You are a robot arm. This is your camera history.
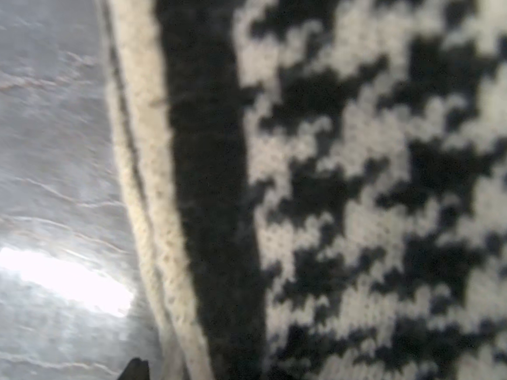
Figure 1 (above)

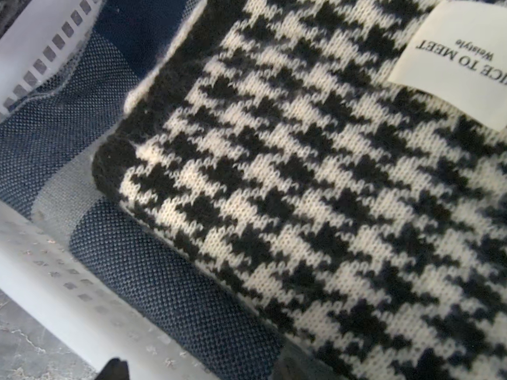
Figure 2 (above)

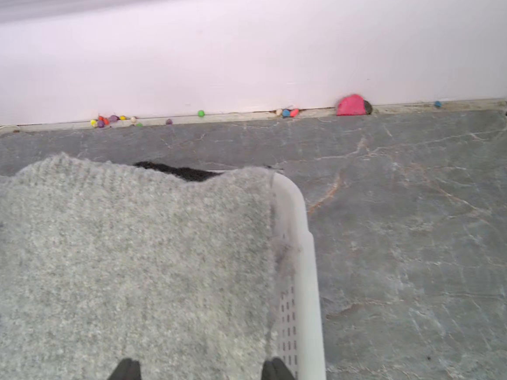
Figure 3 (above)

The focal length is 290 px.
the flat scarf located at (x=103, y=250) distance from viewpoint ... 204 millimeters
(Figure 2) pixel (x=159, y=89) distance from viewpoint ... 151 millimeters
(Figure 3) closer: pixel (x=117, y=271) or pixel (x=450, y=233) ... Pixel (x=117, y=271)
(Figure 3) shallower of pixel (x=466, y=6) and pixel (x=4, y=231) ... Pixel (x=4, y=231)
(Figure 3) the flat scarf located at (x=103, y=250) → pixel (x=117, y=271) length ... 19 millimeters
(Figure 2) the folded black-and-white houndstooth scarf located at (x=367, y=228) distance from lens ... 137 millimeters
